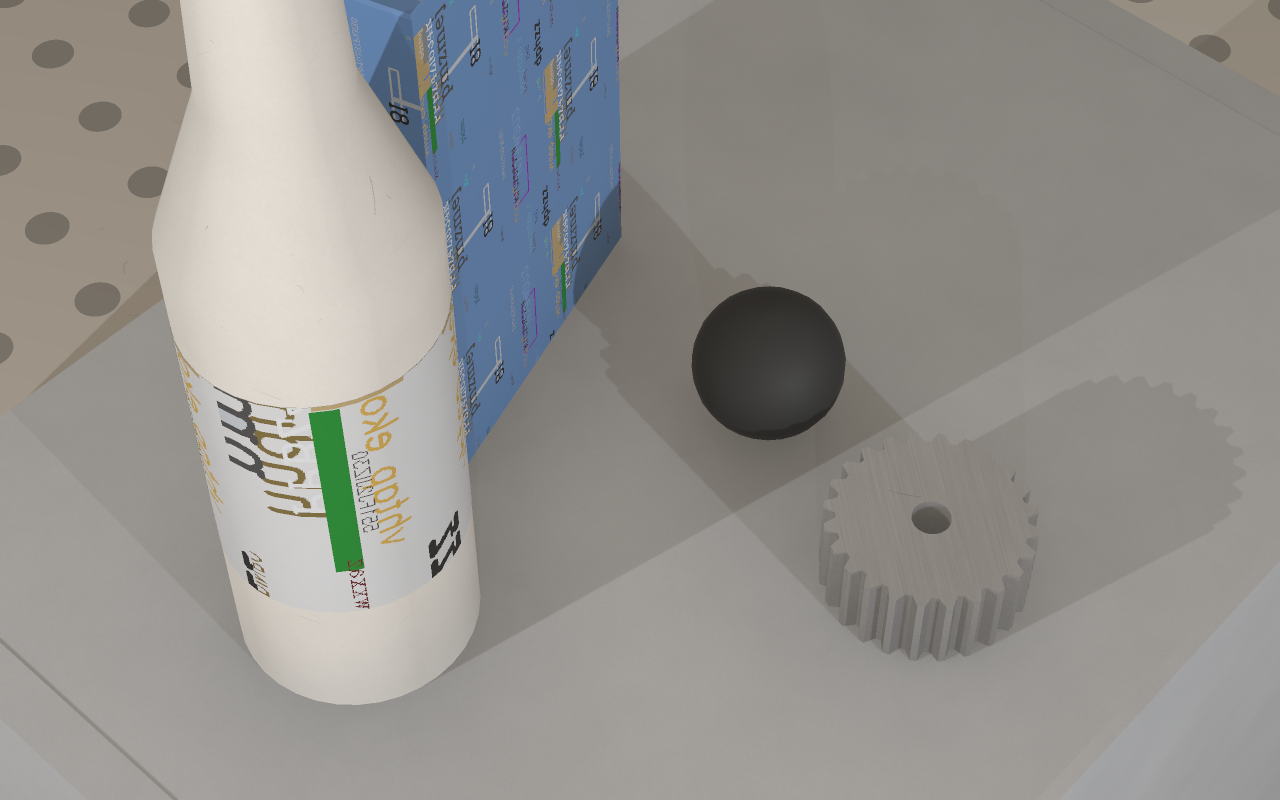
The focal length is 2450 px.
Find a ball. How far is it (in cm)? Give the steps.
Pixel: (768, 363)
Edges: (692, 363), (845, 363)
Apparent size = 845 - 692 = 153 px
Real size ~ 3.9 cm
Distance = focal length * real size / apparent size = 2450 * 3.9 / 153 = 62.5 cm
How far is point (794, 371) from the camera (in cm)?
61.6
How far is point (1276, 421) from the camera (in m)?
0.65
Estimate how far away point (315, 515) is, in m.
0.53
